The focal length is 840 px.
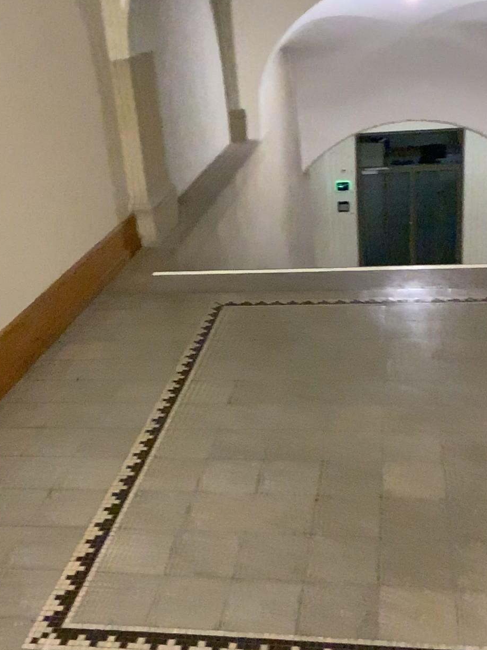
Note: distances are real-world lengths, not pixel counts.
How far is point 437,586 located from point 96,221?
3127mm

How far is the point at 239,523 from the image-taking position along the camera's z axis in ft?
8.51

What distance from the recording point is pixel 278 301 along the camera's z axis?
4.29 meters

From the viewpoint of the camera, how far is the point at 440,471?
8.98 ft

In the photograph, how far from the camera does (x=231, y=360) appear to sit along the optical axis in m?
3.66

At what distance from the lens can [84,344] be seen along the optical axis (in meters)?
3.95

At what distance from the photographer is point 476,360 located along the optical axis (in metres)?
3.44

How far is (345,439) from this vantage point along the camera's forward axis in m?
2.98

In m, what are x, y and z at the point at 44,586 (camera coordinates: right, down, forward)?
(-0.56, 0.74, 2.40)

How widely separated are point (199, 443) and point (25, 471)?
2.02ft

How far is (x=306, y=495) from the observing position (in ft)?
8.84

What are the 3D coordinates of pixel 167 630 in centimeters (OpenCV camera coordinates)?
(-20, 79, 219)

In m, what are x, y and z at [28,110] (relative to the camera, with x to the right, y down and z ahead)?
(-1.00, -0.99, 3.89)

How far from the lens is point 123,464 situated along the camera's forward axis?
2968mm
